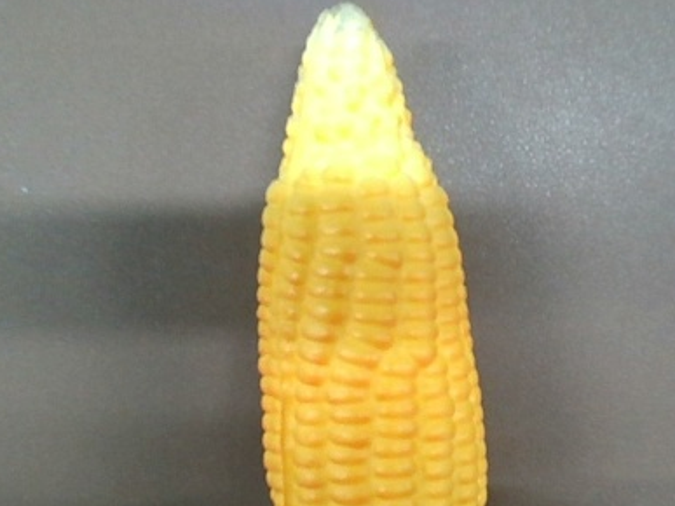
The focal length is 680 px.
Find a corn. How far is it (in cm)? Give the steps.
Location: (374, 419)
Edge pixels: (261, 367), (472, 356)
Span in the image = √((472 − 261)² + (367 − 356)²) = 211 px
Actual span ≈ 4.1 cm
Depth = focal length × actual span ÷ span in the image = 680 × 4.1 ÷ 211 = 13.2 cm
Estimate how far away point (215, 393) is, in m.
0.17
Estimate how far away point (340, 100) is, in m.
0.13
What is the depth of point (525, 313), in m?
0.16
